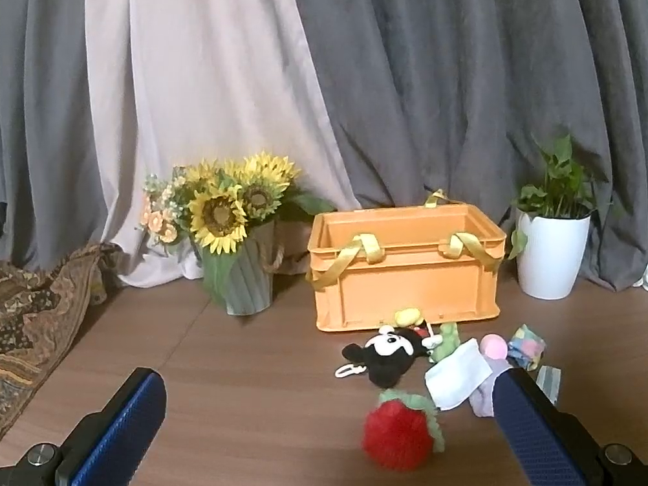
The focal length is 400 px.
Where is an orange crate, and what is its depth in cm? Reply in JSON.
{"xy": [401, 266], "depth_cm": 56.4}
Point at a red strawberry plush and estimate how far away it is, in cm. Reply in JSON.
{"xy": [396, 433], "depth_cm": 35.6}
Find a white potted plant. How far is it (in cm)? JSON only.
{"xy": [554, 239], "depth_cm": 57.3}
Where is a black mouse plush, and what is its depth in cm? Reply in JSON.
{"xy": [389, 349], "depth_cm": 48.3}
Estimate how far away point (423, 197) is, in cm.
75.3
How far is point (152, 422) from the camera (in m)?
0.093
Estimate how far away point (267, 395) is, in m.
0.489
